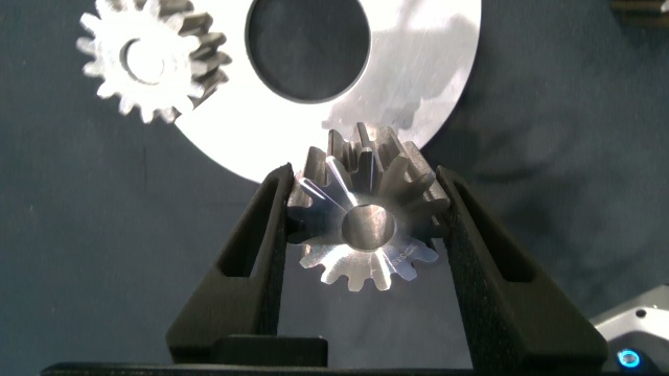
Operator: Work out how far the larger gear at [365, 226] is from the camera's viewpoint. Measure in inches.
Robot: 4.1 inches
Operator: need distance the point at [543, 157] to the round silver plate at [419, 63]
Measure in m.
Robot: 0.086 metres
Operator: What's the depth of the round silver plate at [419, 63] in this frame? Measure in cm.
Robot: 14.6 centimetres
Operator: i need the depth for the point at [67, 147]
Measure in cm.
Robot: 16.7 centimetres
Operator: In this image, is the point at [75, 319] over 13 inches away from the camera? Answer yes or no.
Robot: No
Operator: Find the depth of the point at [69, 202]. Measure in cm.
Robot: 18.2 centimetres
